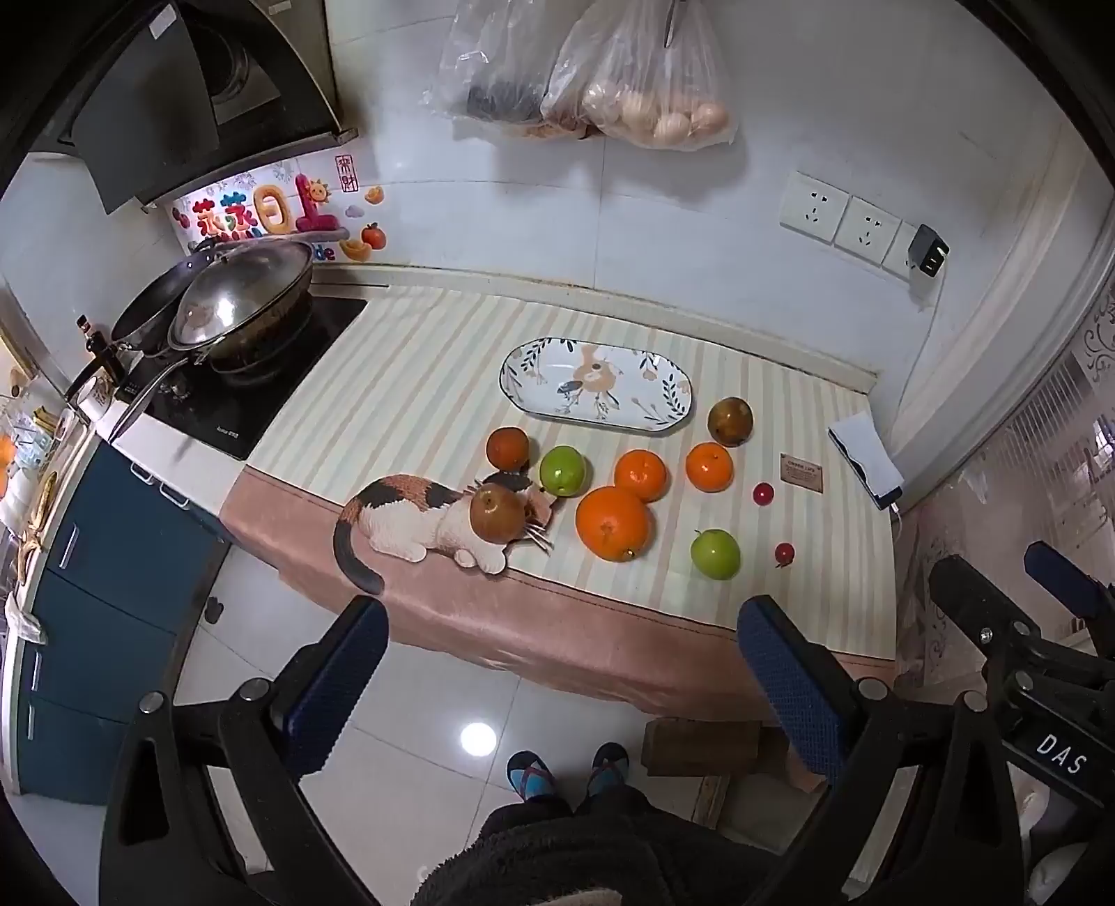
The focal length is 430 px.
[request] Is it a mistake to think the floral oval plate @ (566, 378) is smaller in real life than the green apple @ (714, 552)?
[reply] yes
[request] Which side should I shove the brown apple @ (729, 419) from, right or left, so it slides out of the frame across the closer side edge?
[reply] left
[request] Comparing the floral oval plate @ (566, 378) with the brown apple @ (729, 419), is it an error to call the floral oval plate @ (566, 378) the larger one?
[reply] no
